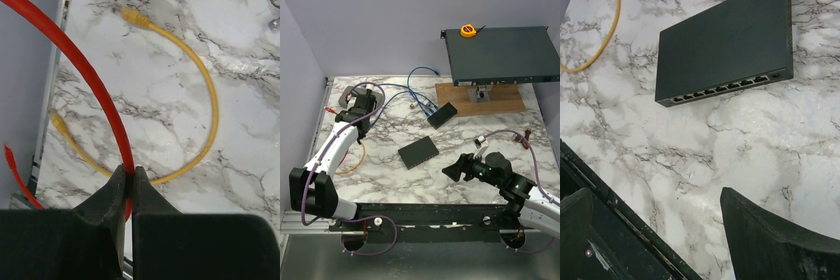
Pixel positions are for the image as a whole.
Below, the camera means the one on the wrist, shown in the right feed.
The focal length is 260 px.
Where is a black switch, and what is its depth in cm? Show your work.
Position in the image: (724, 46)
Edges: (658, 63), (791, 32)
Size in pixels = √((791 − 658)² + (63 − 32)²) = 137 px
Physical size ≈ 15.8 cm
Depth = focal length × physical size / size in pixels = 260 × 15.8 / 137 = 30.0 cm
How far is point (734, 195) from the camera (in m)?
0.124
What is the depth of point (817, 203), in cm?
21.9
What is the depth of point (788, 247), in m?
0.066
